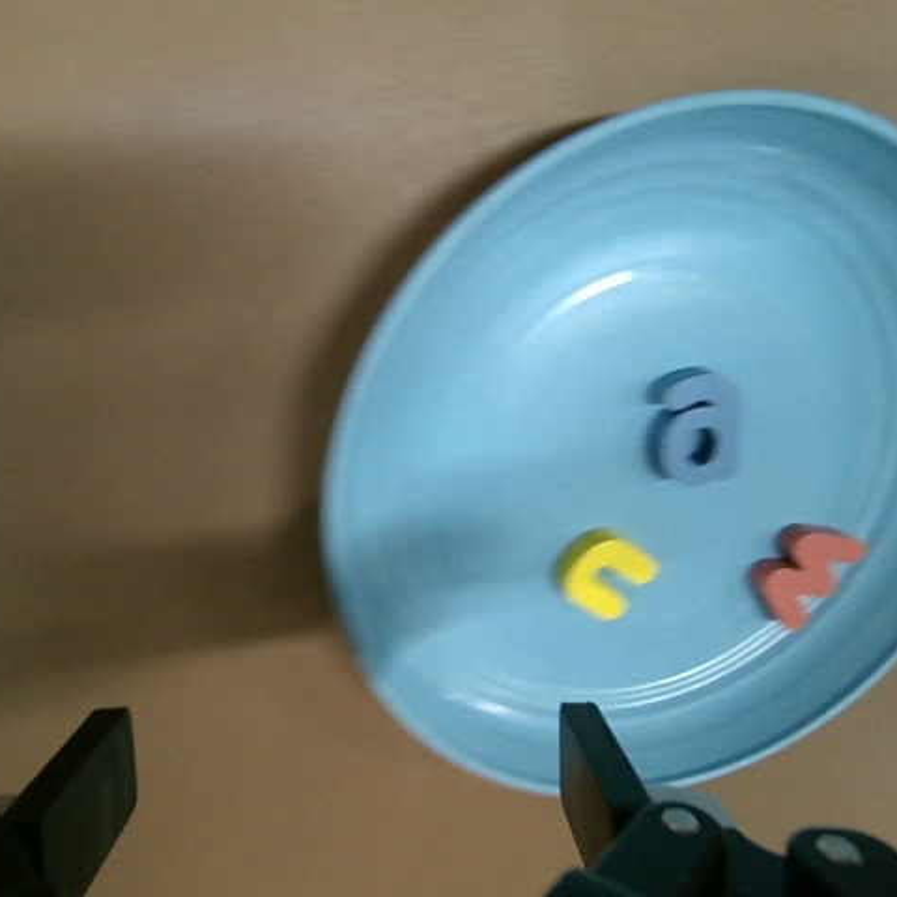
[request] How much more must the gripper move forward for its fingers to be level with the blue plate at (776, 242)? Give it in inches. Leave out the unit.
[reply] 1.6
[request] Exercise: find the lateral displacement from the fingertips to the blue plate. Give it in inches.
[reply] right 4.4
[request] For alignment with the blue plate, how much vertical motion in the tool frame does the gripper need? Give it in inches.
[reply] up 4.4
